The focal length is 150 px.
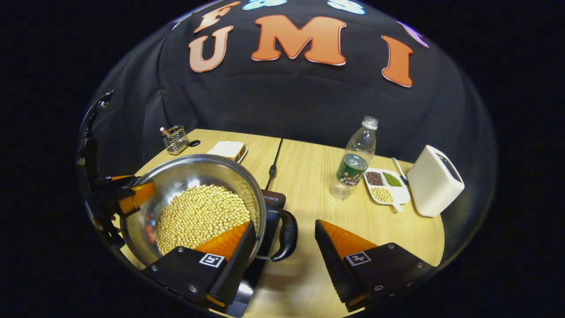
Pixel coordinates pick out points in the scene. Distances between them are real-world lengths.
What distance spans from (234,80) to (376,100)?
1.944 ft

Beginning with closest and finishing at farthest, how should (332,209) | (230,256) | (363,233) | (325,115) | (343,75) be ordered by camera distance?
(230,256) → (363,233) → (332,209) → (343,75) → (325,115)

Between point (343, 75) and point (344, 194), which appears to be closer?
point (344, 194)

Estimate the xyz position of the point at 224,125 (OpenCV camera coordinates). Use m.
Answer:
(-0.294, -0.207, 0.634)

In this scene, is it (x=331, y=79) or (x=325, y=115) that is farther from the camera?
(x=325, y=115)

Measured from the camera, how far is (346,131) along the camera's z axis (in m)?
0.557

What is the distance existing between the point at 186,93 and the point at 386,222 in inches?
39.64

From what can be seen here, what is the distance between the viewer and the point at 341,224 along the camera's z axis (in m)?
0.272

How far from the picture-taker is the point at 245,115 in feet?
1.908

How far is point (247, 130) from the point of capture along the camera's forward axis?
2.103 feet

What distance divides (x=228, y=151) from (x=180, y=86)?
23.01 inches

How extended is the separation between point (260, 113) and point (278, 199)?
457mm

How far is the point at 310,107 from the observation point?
20.85 inches

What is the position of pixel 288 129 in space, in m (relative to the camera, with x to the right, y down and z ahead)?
(0.022, -0.166, 0.610)

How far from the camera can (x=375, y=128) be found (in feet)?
0.723

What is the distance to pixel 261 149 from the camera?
0.513 m

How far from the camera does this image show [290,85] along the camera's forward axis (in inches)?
18.68

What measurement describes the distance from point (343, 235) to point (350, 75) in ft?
1.899

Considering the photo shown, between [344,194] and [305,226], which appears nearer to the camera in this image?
[305,226]

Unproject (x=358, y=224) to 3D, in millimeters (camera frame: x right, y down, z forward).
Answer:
(174, 163, 266)

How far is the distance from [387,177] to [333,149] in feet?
0.804

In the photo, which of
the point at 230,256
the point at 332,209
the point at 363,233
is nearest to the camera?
the point at 230,256

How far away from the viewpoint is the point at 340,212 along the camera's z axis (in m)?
0.300
